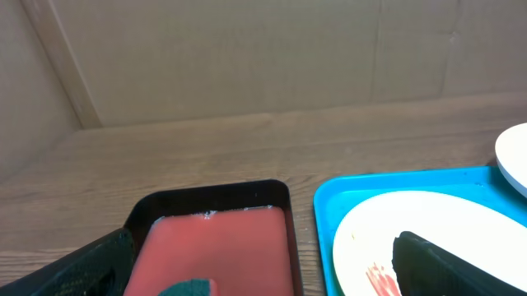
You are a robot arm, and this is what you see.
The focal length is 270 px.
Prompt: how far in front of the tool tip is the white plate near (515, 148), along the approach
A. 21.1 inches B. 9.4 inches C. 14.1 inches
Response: B

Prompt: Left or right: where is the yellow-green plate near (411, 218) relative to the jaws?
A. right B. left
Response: A

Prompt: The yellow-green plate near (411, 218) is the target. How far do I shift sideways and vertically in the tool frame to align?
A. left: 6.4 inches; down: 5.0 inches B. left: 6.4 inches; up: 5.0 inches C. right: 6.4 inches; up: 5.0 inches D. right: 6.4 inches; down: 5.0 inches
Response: D

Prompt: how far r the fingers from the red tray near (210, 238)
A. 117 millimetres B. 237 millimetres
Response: B

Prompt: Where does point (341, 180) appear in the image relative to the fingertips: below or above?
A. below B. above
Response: B

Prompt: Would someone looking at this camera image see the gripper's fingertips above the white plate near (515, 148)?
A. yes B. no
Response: B

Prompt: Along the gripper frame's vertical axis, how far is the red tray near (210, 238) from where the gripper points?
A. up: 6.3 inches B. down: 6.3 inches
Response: B

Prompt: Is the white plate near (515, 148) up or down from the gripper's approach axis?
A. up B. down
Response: B

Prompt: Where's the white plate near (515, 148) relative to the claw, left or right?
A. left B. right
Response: B

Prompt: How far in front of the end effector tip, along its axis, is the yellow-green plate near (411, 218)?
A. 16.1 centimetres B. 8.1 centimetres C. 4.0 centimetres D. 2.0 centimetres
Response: A

